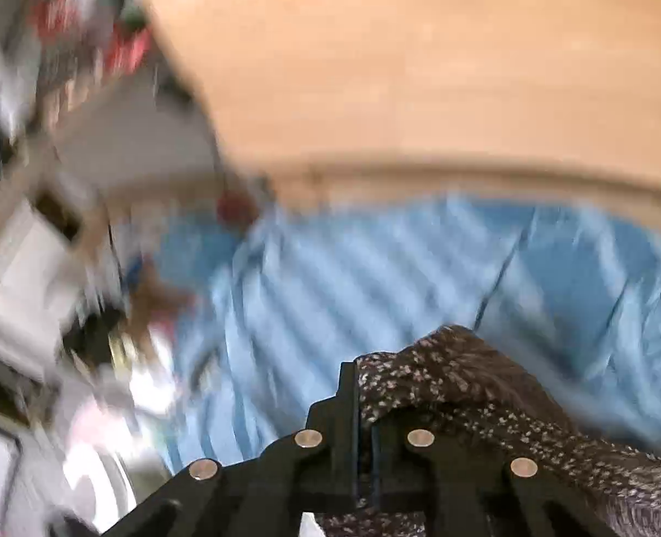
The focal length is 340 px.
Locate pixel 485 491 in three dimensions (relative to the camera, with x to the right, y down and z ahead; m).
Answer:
(0.033, 0.049, 0.055)

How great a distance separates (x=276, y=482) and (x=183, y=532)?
0.080 ft

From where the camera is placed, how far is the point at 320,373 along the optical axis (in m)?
0.312

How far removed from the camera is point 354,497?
6.3 centimetres

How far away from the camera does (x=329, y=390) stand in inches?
11.81

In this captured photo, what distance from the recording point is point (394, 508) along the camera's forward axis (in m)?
0.062

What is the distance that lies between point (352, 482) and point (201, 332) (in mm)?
357

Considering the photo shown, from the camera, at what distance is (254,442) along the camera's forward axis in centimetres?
29.5

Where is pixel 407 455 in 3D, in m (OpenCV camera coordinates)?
(0.018, 0.045, 0.071)

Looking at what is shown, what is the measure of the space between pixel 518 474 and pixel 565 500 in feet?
0.044

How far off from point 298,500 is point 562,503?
5.8 cm

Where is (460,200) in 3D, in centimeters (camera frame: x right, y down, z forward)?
(14.8, -7.8, 36.1)

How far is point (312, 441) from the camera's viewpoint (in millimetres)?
77

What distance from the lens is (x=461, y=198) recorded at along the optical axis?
1.185 ft

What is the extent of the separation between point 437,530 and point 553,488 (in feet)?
0.095

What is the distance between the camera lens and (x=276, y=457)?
0.232 ft

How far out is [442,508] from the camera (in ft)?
0.163
